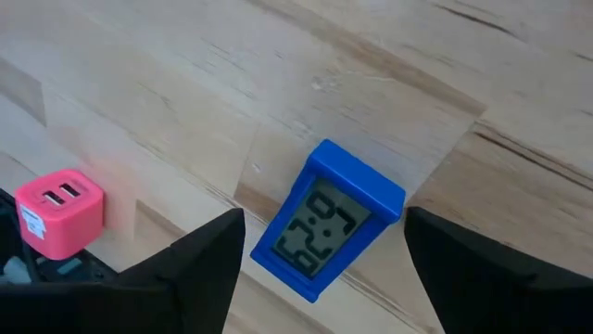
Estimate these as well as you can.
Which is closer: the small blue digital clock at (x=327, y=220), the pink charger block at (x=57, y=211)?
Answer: It's the small blue digital clock.
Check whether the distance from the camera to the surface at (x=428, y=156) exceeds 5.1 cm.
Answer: yes
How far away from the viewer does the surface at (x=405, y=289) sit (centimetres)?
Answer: Estimated at 12.3 cm.
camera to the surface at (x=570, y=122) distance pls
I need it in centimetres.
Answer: The surface at (x=570, y=122) sits about 7.6 cm away.
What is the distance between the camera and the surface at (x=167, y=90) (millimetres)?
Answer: I'd say 125 mm.
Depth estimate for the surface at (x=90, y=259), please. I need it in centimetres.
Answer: Around 23.0 cm.
